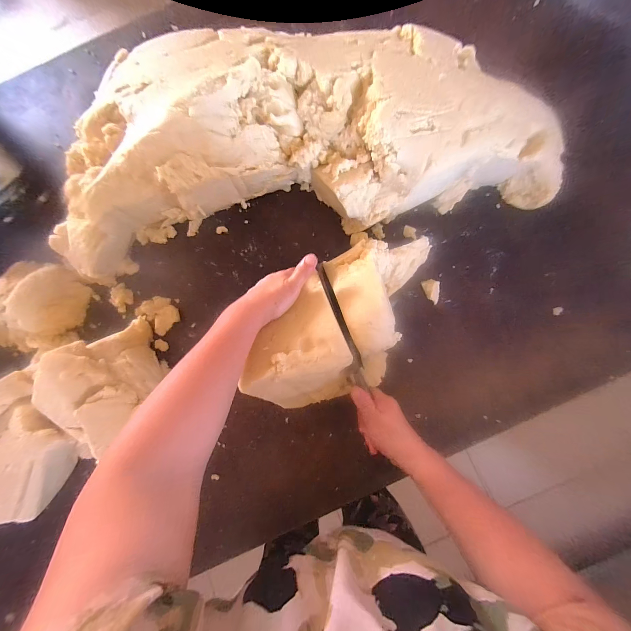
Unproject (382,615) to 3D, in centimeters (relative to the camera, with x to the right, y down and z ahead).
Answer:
(5.4, 24.1, 21.9)

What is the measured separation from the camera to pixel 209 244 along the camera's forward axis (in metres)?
0.552

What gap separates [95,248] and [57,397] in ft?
0.820

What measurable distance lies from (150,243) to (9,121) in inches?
17.99

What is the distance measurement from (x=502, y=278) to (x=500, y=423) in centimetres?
26.4

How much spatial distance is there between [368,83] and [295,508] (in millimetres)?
721

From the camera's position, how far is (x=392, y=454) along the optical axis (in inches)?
14.27

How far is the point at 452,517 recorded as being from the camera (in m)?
0.323

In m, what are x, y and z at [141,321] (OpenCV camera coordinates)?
(-0.323, 0.011, 0.506)

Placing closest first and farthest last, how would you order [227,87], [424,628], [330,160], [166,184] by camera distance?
[424,628], [227,87], [166,184], [330,160]

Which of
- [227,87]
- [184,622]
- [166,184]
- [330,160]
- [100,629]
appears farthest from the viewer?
[330,160]

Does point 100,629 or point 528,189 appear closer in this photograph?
point 100,629

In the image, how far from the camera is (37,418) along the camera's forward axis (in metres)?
0.459

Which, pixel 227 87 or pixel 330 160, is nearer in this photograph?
pixel 227 87

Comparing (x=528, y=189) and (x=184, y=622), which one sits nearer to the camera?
(x=184, y=622)

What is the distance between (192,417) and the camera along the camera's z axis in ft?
0.866

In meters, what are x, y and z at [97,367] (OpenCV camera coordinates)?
(-0.332, 0.080, 0.416)

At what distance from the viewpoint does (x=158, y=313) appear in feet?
1.707

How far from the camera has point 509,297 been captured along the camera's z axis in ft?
1.661

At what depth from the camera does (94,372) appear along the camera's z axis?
412mm

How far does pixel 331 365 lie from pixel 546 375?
39.6cm

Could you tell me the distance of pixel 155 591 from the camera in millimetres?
169

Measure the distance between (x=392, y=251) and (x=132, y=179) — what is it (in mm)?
425
